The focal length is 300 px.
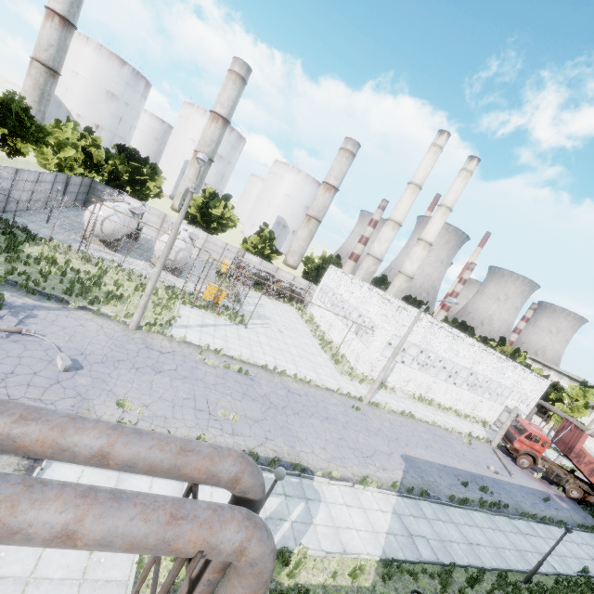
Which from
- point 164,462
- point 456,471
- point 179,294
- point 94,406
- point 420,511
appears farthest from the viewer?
point 179,294

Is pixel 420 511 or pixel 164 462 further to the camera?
pixel 420 511

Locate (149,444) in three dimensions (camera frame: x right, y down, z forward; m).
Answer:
(-2.13, 2.13, 4.30)

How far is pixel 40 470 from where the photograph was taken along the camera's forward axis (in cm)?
830

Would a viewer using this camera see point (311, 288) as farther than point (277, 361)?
Yes

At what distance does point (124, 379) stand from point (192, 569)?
37.9 feet

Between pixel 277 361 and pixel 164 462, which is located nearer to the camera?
pixel 164 462

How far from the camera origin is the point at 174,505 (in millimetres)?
3650

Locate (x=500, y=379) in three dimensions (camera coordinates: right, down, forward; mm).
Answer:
(23965, 9662, 34938)

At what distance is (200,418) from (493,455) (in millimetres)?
27730

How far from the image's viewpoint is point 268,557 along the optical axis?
13.2 feet

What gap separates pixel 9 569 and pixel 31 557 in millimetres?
364

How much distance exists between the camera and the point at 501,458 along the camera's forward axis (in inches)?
1048

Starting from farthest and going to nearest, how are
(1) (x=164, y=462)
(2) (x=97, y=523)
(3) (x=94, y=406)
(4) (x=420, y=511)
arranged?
(4) (x=420, y=511) → (3) (x=94, y=406) → (1) (x=164, y=462) → (2) (x=97, y=523)

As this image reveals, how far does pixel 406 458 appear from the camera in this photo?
1878 cm

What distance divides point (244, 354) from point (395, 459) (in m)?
11.8

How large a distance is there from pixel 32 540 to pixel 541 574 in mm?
22044

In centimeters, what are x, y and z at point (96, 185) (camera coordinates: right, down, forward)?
(-2535, -1411, 3747)

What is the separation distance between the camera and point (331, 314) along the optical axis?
126 ft

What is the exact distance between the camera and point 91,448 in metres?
3.96

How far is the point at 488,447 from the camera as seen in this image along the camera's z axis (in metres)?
28.4

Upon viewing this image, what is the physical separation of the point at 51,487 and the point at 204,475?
193 centimetres

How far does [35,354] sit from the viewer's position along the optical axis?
1205 cm
